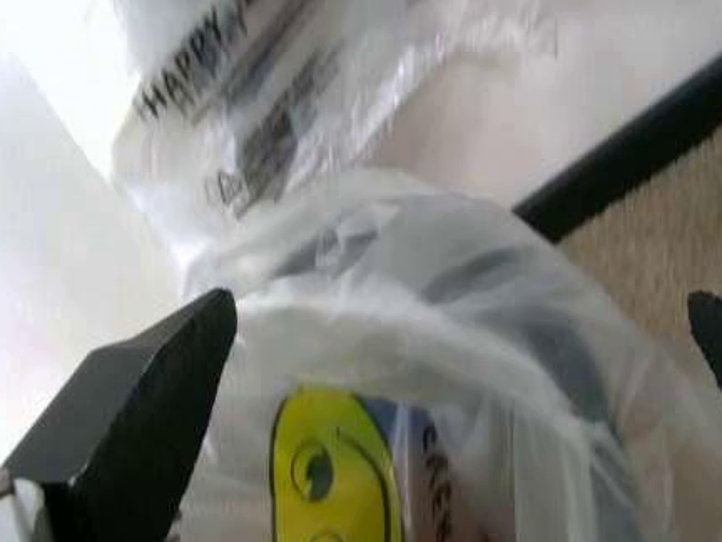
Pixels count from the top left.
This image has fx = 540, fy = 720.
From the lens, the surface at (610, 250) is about 451 millimetres away.
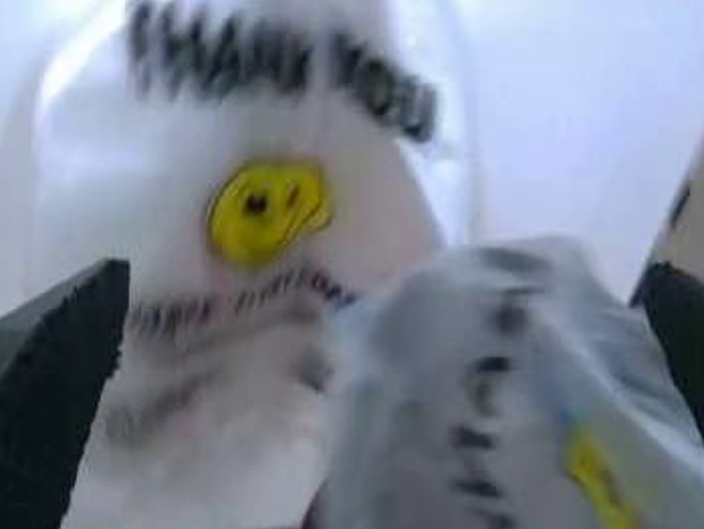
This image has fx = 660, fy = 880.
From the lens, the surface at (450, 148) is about 474 millimetres away.
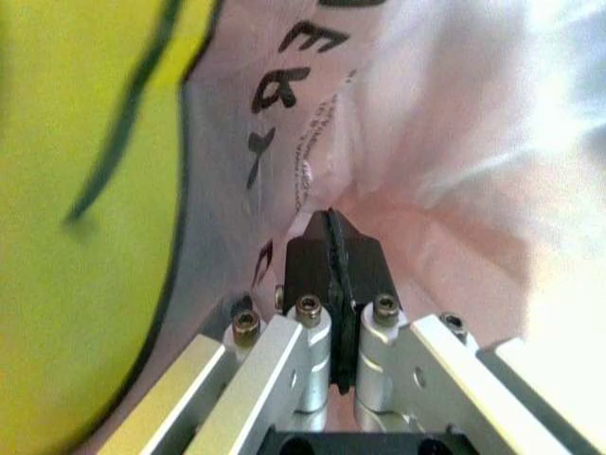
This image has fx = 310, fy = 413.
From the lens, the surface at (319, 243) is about 116 millimetres away.
